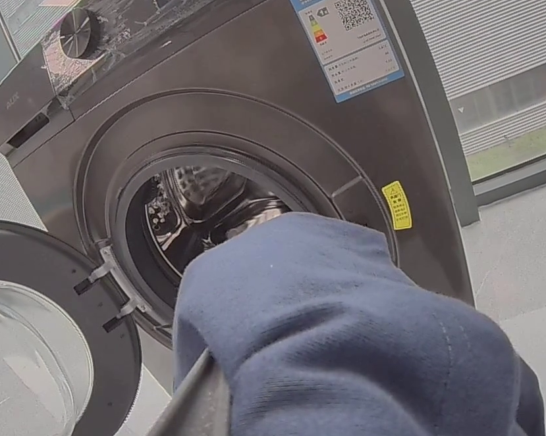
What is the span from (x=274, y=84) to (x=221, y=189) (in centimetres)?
44.9

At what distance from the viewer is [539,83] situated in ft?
2.87

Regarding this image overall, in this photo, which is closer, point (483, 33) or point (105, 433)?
point (105, 433)

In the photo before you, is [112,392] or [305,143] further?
[112,392]

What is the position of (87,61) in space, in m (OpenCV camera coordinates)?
(-0.214, -0.177, 0.332)

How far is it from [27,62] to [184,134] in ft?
0.84

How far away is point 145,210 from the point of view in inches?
20.29

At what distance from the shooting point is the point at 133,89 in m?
0.34

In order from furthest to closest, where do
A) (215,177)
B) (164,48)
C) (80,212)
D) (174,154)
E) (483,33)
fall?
(483,33), (215,177), (80,212), (174,154), (164,48)

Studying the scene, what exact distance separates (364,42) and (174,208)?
0.63 meters

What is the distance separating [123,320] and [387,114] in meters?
0.48

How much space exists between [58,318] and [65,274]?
0.07 meters

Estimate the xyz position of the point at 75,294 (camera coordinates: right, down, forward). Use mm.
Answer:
(-292, 124, 465)

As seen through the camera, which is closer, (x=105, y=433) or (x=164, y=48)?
(x=164, y=48)

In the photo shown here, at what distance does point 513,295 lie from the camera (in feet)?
2.33

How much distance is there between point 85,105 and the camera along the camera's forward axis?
0.37m

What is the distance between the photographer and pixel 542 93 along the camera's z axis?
0.89 metres

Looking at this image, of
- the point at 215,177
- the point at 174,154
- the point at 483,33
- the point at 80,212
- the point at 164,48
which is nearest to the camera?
the point at 164,48

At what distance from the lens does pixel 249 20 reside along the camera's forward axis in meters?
0.28

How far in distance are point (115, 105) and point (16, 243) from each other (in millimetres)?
256

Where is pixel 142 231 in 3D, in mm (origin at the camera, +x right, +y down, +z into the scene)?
(-206, 25, 524)

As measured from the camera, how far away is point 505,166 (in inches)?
40.33

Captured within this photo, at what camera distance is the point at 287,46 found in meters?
0.29
